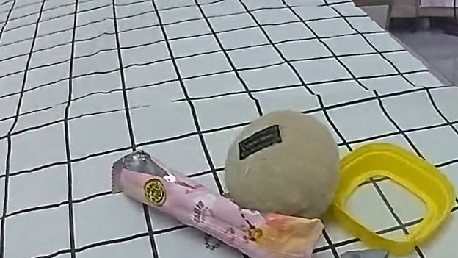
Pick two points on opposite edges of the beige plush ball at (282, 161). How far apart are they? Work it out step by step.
Actual size ≈ 6.2 cm
Endpoints: (227, 153), (339, 170)
Size in pixels = sqrt((339 - 227)^2 + (170 - 153)^2) = 113 px
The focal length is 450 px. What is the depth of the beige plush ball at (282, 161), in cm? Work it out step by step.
Distance = focal length * actual size / size in pixels = 450 * 6.2 / 113 = 24.7 cm
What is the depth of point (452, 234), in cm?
25.2
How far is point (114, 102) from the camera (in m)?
0.33
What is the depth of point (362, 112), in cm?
33.2
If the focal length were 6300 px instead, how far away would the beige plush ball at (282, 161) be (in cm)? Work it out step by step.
Distance = focal length * actual size / size in pixels = 6300 * 6.2 / 113 = 345.7 cm
